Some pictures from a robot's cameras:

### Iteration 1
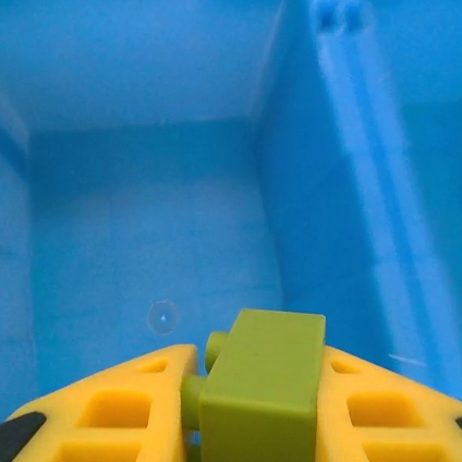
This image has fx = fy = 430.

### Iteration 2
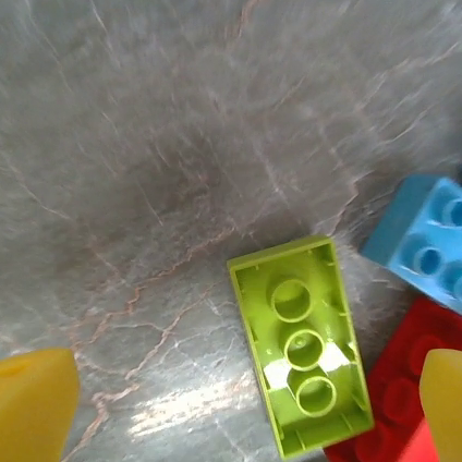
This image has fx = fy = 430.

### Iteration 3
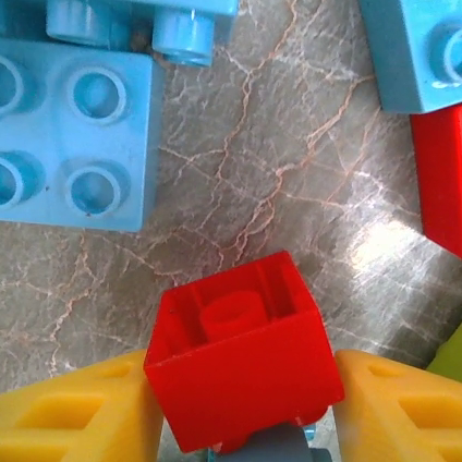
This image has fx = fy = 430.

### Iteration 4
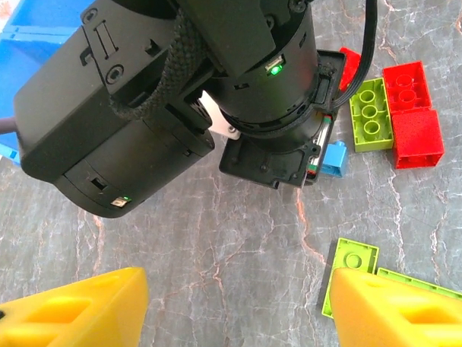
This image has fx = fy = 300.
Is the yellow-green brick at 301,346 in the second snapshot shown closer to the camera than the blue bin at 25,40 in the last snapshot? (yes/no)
yes

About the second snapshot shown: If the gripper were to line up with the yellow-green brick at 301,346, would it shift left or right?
right

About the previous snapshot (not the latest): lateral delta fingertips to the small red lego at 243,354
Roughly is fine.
1mm left

